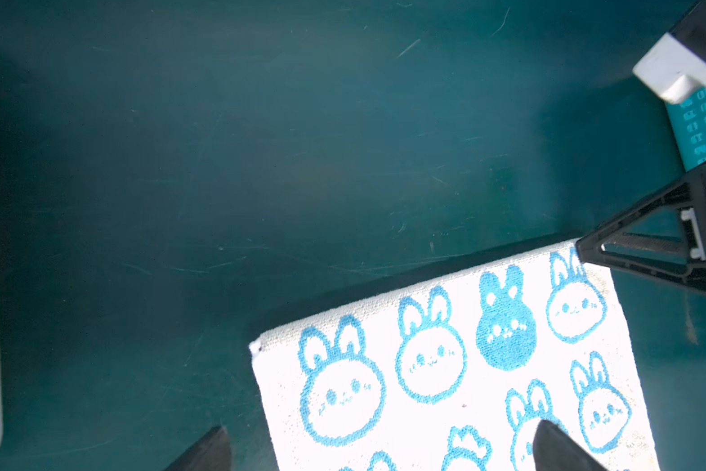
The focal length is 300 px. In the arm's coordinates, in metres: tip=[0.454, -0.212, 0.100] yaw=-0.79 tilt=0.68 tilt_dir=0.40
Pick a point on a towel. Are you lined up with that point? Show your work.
Towel: at (410, 386)
Where the gripper would land if it went straight down: (335, 364)
Error right in the picture ≈ 0.046 m
Error up in the picture ≈ -0.016 m
Picture right, in the arm's axes = (cos(yaw), sin(yaw)) = (cos(-0.79), sin(-0.79)) = (0.704, -0.710)
Picture up, in the arm's axes = (-sin(yaw), cos(yaw)) = (0.710, 0.704)
Move = error right × picture right + error up × picture up = 0.046 × (0.704, -0.710) + (-0.016) × (0.710, 0.704) = (0.021, -0.044) m
New position = tip + move = (0.454, -0.212) + (0.021, -0.044) = (0.475, -0.256) m
Length of the move = √(0.021² + (-0.044)²) = 0.049 m
Lined up (within 0.02 m)? 0.049 ≥ 0.02, so no
